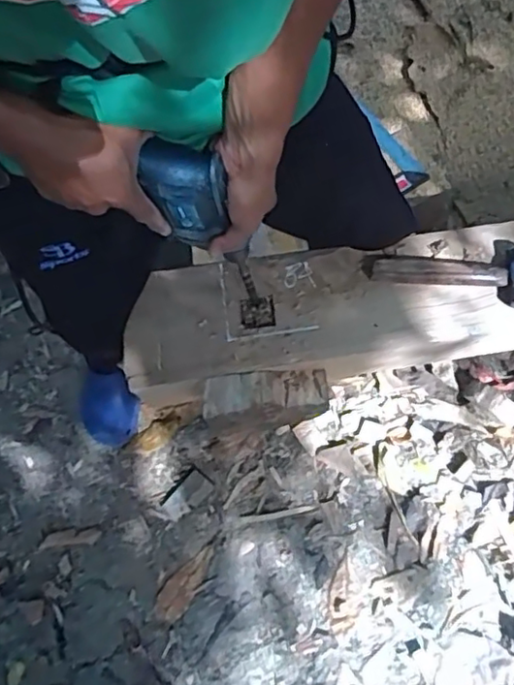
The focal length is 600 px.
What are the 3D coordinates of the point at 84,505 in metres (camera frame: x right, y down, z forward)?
(-0.301, 0.292, 1.213)

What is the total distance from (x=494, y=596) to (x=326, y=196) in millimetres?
775

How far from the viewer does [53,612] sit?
1.17 m

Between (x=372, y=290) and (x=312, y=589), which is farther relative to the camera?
(x=312, y=589)

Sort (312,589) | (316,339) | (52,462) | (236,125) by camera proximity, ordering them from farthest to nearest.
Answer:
(52,462) > (312,589) > (316,339) > (236,125)

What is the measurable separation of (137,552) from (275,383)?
517 mm

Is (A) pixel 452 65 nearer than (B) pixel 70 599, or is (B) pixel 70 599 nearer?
(B) pixel 70 599

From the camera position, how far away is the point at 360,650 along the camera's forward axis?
1.07 metres

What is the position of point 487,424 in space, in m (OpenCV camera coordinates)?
(0.453, 0.157, 1.118)

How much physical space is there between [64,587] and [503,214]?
113.0 centimetres

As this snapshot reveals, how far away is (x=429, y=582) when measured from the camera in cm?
107.4

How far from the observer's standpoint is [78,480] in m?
1.23

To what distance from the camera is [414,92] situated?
4.374 feet

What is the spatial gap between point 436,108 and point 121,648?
1.26m

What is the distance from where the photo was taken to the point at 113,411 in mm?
1188

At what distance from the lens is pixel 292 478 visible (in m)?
1.17

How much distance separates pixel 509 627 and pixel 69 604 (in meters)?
0.77

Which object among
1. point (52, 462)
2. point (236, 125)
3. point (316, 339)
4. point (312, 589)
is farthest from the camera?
point (52, 462)

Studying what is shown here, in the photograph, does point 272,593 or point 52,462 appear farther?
point 52,462

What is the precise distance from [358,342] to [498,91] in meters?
0.89

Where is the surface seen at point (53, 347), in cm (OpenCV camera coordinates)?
(-39.2, 0.0, 129.9)

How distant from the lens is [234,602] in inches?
44.55

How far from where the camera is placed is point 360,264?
85.0 centimetres
